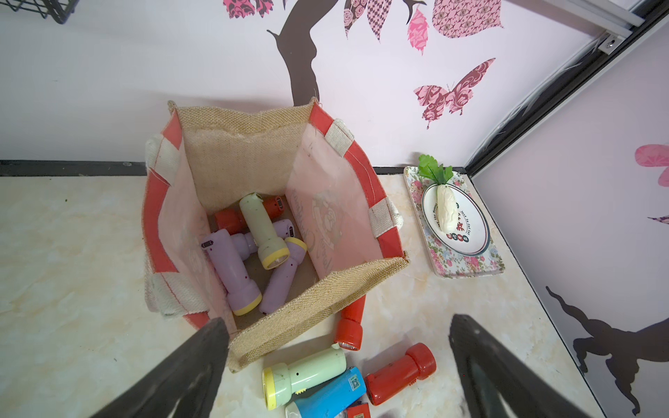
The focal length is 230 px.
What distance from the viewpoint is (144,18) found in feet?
0.977

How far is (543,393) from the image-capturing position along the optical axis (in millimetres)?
62

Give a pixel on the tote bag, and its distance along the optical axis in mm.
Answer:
(235, 155), 314 mm

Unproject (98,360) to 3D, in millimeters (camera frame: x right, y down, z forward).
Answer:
(-305, 191, 297)

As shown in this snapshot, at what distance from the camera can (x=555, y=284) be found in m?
0.623

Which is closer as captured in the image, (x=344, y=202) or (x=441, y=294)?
(x=344, y=202)

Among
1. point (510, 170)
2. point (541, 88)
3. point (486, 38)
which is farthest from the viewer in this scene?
point (510, 170)

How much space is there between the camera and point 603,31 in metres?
0.506

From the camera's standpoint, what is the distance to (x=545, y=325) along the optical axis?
55.9 centimetres

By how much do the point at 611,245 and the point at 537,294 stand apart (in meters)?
0.210

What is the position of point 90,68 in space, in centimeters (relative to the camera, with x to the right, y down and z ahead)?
(-34.4, -17.1, 32.3)

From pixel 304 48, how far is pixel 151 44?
0.215 metres

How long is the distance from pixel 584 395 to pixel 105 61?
3.411ft

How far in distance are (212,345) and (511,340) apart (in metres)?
0.645

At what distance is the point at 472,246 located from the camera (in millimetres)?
591

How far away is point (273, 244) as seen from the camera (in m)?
0.366

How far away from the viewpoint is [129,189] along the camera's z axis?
409 millimetres

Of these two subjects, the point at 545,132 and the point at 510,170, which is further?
the point at 510,170
